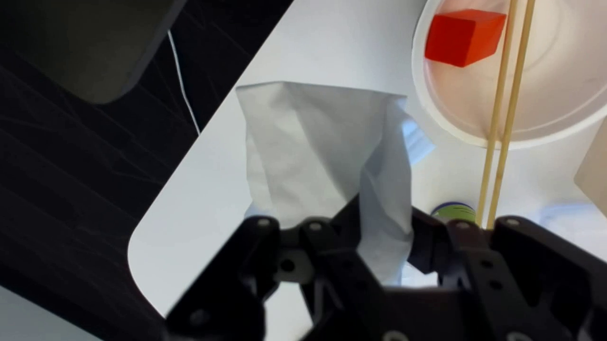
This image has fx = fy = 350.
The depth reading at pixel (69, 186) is 1.454 metres.
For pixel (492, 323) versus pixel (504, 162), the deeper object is pixel (504, 162).
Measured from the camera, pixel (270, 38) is 0.312 metres away.
